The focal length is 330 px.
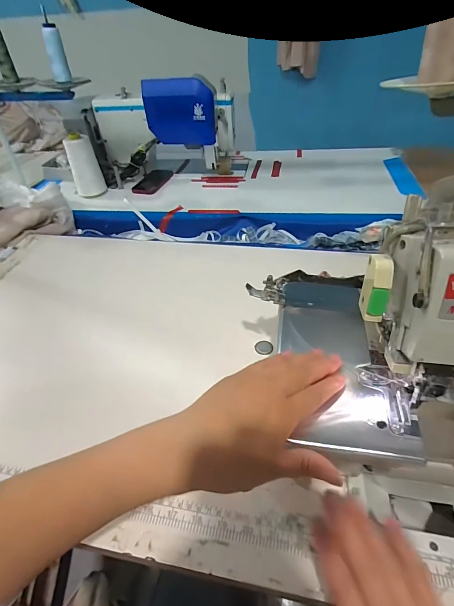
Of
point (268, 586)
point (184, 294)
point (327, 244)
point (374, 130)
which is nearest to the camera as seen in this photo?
point (268, 586)

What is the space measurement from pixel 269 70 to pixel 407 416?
2.637 meters

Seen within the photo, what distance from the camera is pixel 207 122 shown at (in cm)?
92.2

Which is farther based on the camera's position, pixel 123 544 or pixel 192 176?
pixel 192 176

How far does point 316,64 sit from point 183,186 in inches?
69.99

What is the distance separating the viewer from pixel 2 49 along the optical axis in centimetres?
78.4

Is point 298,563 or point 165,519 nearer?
point 298,563

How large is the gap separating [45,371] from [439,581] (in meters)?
0.709

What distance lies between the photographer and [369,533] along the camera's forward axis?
253mm

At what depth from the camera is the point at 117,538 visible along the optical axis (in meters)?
0.318

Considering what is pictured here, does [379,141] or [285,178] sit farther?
[379,141]

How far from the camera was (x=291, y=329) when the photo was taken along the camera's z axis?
0.363m

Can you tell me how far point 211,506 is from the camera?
333mm

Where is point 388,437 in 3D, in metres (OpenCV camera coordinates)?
(0.130, 0.109, 0.268)

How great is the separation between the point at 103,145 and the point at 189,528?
45.83 inches

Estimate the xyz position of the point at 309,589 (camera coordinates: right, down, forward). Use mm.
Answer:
(70, 242, 281)

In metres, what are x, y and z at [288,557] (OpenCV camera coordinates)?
(0.055, 0.229, 0.298)

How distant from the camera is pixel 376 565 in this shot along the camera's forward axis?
243mm

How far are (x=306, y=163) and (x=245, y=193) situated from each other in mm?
288

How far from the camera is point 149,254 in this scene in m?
0.784

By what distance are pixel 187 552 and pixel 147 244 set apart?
0.614 meters

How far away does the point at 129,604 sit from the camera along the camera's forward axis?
0.818 metres

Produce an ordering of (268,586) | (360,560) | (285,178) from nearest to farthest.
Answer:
(360,560) < (268,586) < (285,178)
